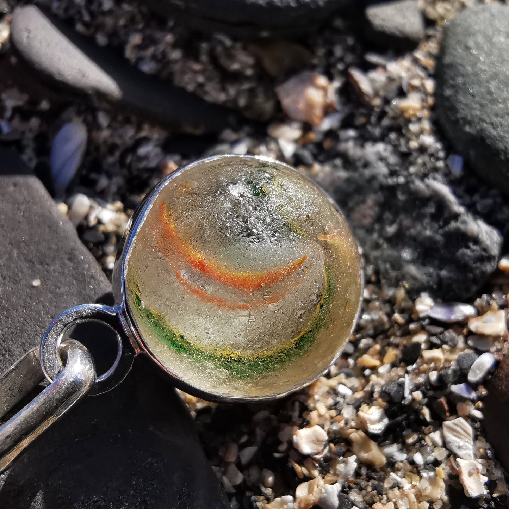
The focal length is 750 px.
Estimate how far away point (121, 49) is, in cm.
6.2
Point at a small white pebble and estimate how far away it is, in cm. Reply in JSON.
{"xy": [310, 440], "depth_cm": 5.2}
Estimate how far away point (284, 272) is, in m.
0.045
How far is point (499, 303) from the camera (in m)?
0.055
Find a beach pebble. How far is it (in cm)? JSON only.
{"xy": [67, 153], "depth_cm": 5.9}
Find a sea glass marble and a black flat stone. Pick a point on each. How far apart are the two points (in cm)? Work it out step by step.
Sea glass marble: at (242, 278), depth: about 4.5 cm
Black flat stone: at (101, 74), depth: about 5.9 cm
Gap in the image plane: about 1.9 cm
Depth gap = 5.9 - 4.5 = 1.4 cm
Straight-line distance = sqrt(gap in the image plane^2 + depth gap^2) = sqrt(1.9^2 + 1.4^2) = 2.4 cm
